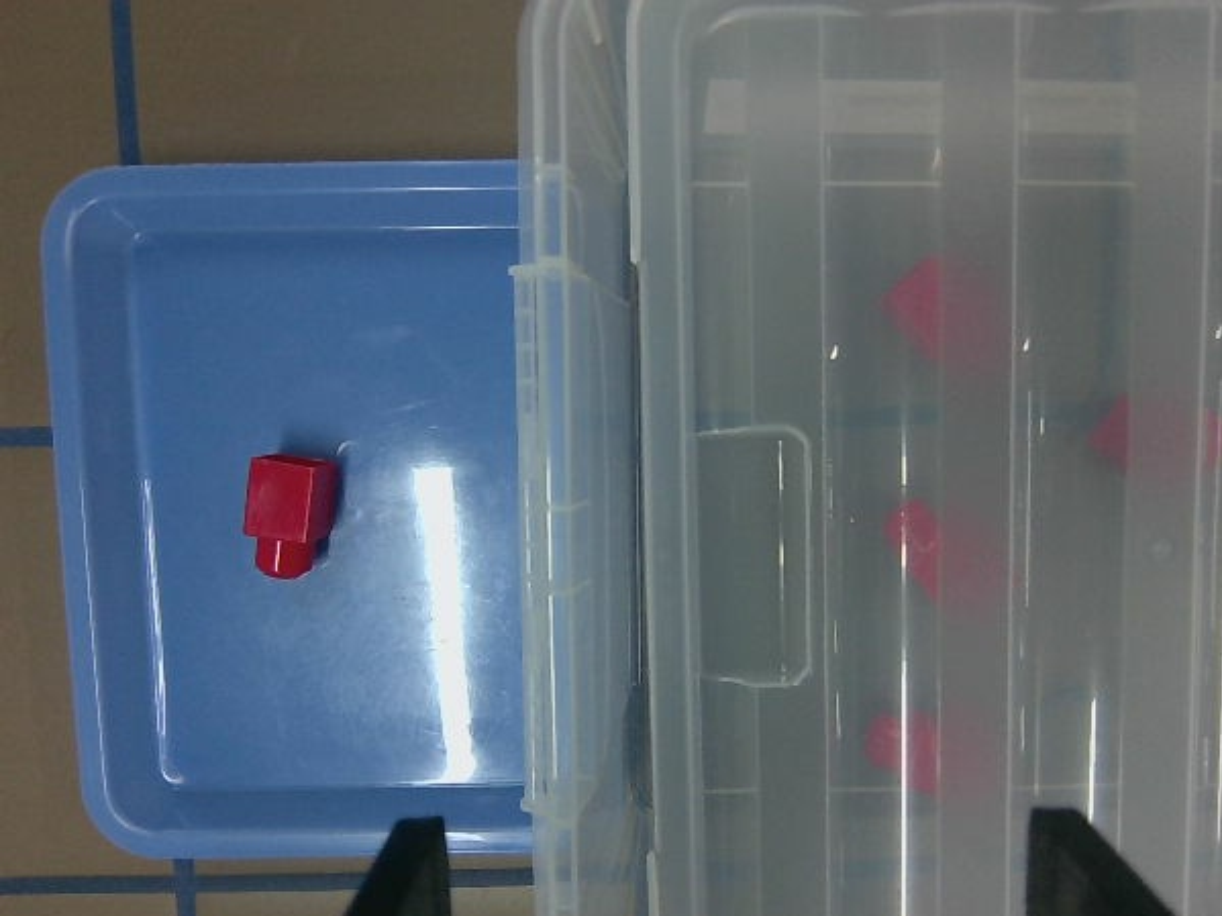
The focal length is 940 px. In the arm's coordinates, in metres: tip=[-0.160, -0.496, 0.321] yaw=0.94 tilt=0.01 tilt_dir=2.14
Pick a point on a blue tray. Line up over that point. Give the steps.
Blue tray: at (296, 307)
Where the gripper would land: (681, 545)
Gap right in the image ~ -0.189 m
Gap up in the image ~ 0.122 m
Image right, in the arm's axes = (cos(yaw), sin(yaw)) = (cos(0.94), sin(0.94)) = (0.590, 0.808)
Image up, in the arm's axes = (-sin(yaw), cos(yaw)) = (-0.808, 0.590)
Move = gap right * image right + gap up * image up = -0.189 * (0.590, 0.808) + 0.122 * (-0.808, 0.590) = (-0.210, -0.081) m
Goal = tip + move = (-0.160, -0.496) + (-0.210, -0.081) = (-0.370, -0.577) m
Length of the move = sqrt((-0.210)**2 + (-0.081)**2) = 0.225 m
Lined up already (within 0.02 m)? 0.225 >= 0.02, so no
